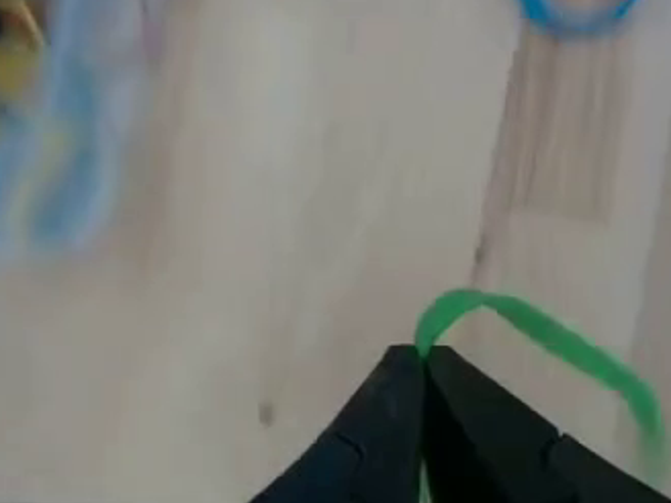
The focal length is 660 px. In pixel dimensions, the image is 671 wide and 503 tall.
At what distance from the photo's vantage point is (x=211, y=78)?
198mm

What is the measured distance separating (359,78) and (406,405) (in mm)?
133

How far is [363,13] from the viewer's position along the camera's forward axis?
0.642 ft

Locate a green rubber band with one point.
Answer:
(549, 342)

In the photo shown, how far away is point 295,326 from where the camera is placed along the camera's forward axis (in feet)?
0.622

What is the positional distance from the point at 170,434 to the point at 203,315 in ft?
0.116

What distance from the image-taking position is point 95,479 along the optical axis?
0.191 metres

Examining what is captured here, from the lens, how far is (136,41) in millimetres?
200

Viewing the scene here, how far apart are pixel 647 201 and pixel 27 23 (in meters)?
0.181

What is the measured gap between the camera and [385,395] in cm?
8.5

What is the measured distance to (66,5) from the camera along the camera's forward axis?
195 millimetres

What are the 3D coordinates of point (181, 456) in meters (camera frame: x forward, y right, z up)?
(0.189, -0.044, -0.059)

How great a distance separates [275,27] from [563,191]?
9.7 cm

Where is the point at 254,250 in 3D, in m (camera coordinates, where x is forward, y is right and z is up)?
(0.192, -0.023, 0.000)

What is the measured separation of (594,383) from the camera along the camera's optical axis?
18.1cm
